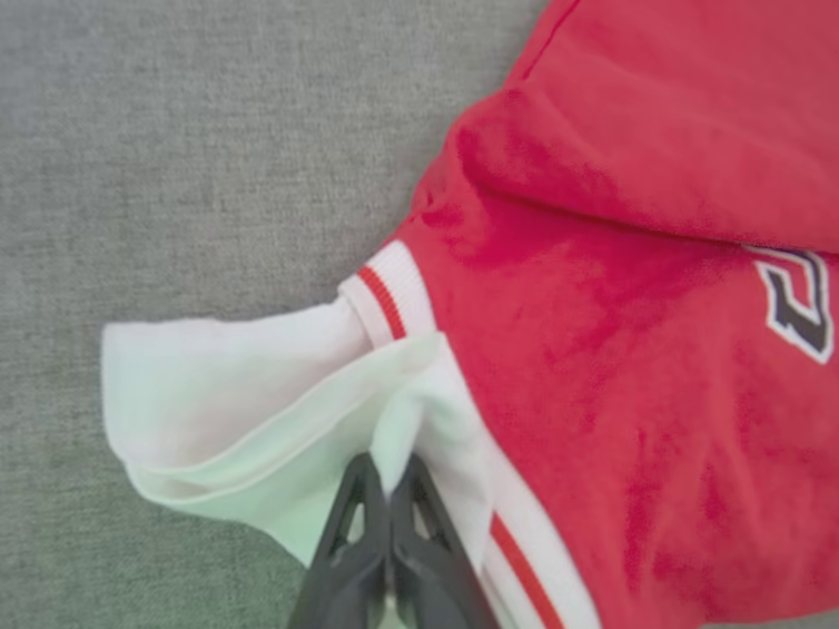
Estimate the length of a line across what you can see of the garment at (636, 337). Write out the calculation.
Physical size: about 15.7 cm
Opposite edges: (525, 50), (746, 620)
Apparent size = sqrt((746 - 525)^2 + (620 - 50)^2) = 611 px
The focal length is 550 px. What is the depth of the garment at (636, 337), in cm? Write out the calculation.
Depth = focal length * physical size / apparent size = 550 * 15.7 / 611 = 14.1 cm
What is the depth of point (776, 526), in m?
0.126
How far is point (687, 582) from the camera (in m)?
0.126
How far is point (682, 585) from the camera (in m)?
0.125
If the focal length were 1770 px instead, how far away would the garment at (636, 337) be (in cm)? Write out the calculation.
Depth = focal length * physical size / apparent size = 1770 * 15.7 / 611 = 45.5 cm
